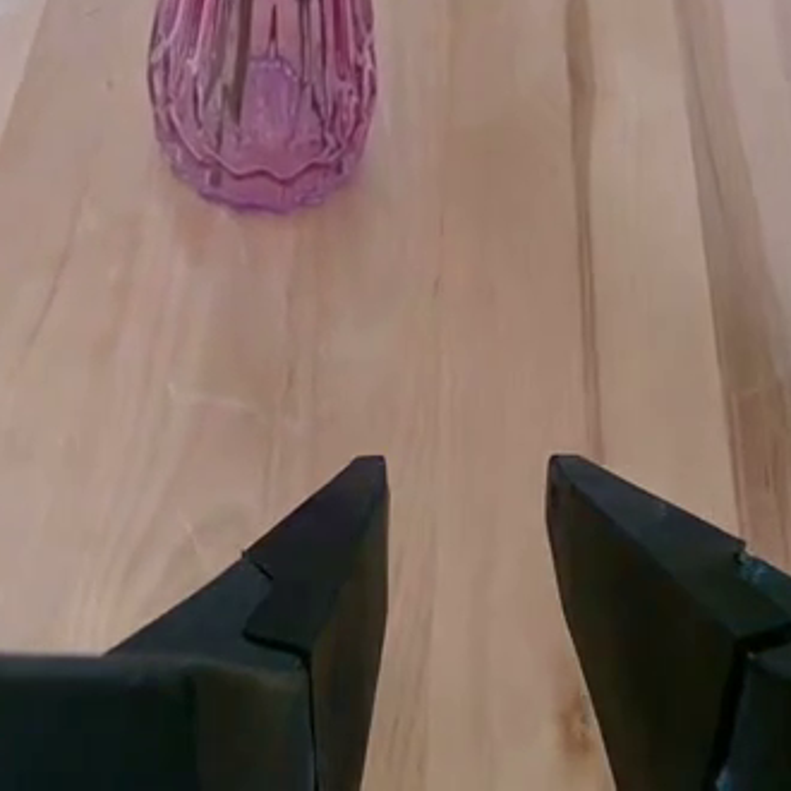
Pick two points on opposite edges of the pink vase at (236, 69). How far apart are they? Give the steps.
Real size ≈ 6.4 cm
Edge pixels: (149, 69), (375, 69)
Size in the image = 375 − 149 = 226 px
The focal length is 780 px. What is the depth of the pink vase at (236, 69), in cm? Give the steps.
Distance from the camera = focal length × real size ÷ size in the image = 780 × 6.4 ÷ 226 = 22.1 cm
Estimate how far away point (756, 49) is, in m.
0.323
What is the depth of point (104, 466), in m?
0.211
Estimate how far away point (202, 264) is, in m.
0.240
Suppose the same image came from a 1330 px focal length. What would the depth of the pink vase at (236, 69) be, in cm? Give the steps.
Distance from the camera = focal length × real size ÷ size in the image = 1330 × 6.4 ÷ 226 = 37.7 cm
